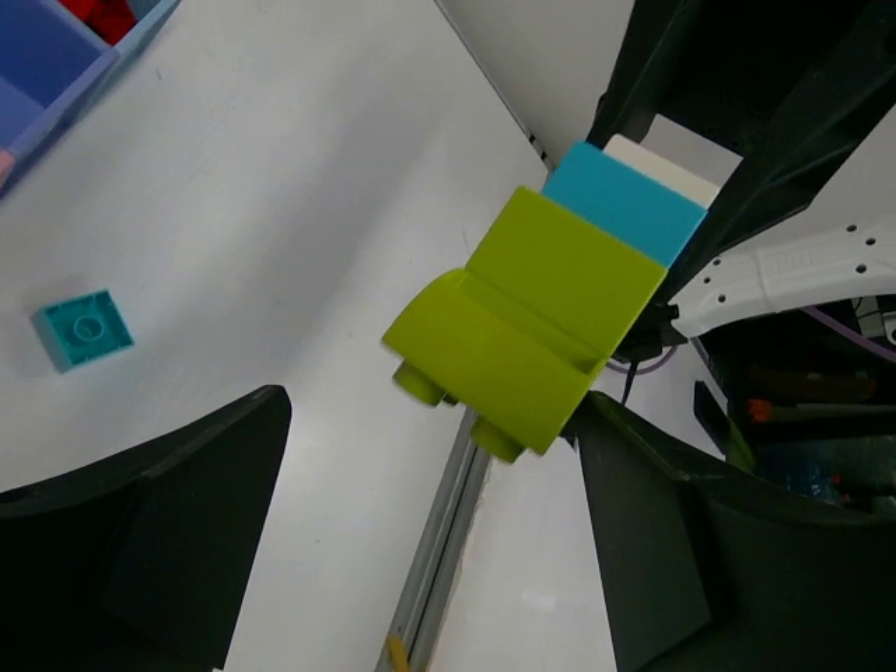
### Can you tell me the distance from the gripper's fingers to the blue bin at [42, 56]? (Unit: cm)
26.8 cm

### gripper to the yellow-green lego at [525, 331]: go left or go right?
right

